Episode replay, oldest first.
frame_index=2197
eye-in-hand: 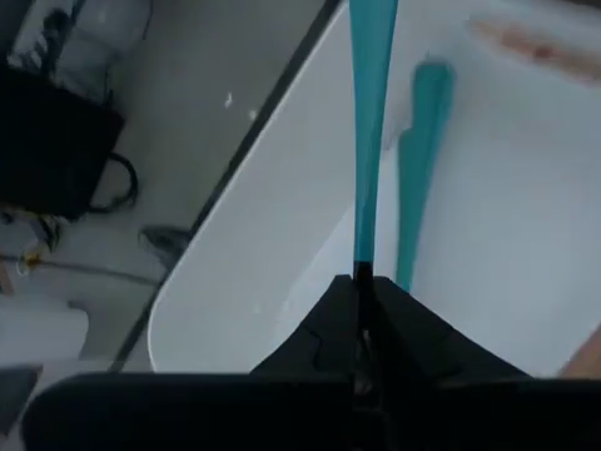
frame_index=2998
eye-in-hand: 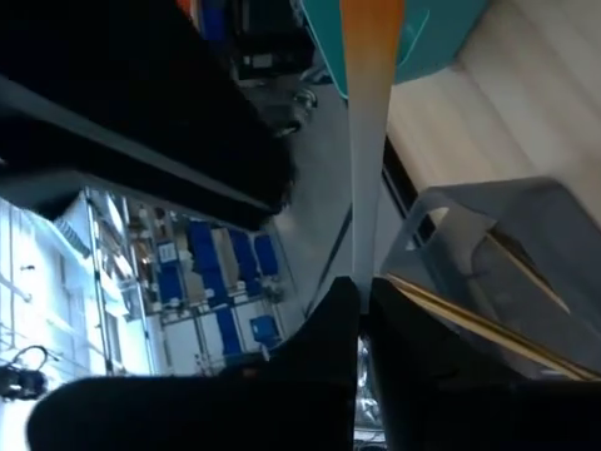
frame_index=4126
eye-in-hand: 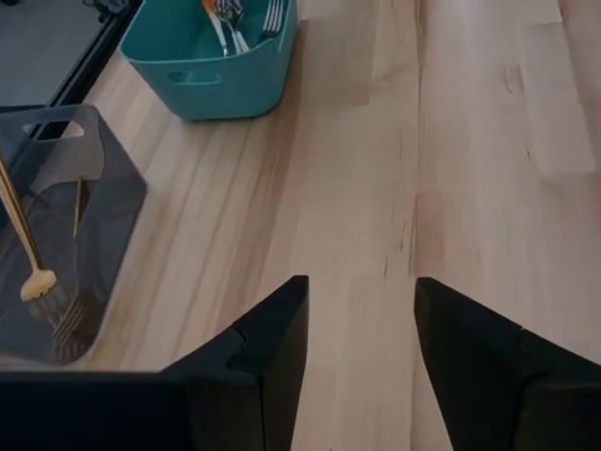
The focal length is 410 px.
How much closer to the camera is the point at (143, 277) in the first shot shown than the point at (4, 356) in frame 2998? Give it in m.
1.76
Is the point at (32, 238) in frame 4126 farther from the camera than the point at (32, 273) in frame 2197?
no
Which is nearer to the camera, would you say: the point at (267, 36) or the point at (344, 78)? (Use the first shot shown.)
point at (344, 78)
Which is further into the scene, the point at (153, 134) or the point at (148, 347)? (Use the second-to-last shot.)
point at (148, 347)
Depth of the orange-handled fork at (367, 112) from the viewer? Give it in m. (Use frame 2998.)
0.09
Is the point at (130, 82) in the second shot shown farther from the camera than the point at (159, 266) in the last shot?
no
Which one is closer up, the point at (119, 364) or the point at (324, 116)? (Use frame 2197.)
point at (324, 116)
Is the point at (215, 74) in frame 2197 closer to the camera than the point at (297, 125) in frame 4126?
no
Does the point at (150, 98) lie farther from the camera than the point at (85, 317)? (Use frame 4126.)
yes
